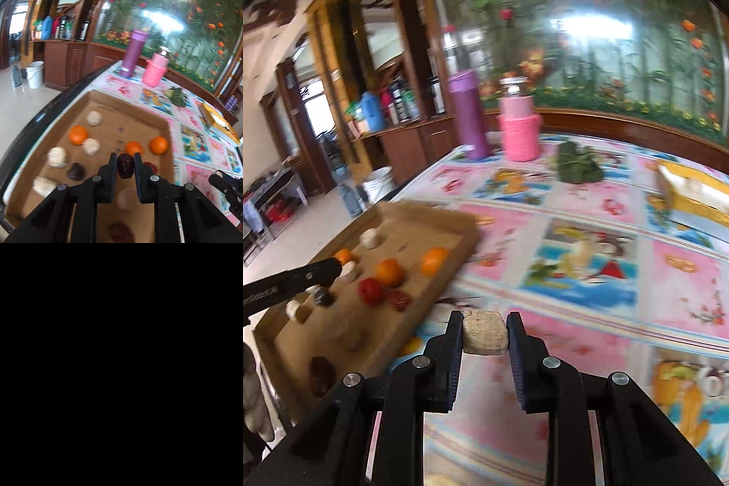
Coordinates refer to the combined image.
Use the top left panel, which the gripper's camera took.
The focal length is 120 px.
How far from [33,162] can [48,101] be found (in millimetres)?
1449

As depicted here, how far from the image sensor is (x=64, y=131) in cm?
19.2

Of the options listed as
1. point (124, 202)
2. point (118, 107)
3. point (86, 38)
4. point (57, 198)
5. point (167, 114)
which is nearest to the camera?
point (57, 198)

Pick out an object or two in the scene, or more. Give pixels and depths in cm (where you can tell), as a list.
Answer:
- shallow brown cardboard tray [126, 116]: 27.8 cm
- dark brown round fruit [75, 171]: 13.7 cm
- yellow-rimmed box [217, 121]
- red fruit [152, 166]
- tall purple flask [134, 53]: 40.5 cm
- pink knitted sleeve [155, 72]: 42.7 cm

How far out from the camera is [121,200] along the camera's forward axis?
12.1 centimetres

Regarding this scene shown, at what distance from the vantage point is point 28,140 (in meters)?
0.159

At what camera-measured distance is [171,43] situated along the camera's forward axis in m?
1.014

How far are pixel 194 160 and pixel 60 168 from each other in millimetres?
302

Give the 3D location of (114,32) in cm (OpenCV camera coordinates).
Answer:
(-9.7, -104.4, 104.6)

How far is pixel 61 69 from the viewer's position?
123.2 cm

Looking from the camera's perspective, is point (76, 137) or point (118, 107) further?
point (118, 107)

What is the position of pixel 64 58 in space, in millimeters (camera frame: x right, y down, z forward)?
(-700, -770, 1124)

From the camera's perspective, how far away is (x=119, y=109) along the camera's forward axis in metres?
0.275

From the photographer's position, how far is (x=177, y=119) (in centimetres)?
35.2

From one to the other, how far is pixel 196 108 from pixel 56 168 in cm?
60.5

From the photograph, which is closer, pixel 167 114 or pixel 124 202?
pixel 124 202

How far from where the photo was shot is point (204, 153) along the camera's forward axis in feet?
0.897

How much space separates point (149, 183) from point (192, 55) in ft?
5.031
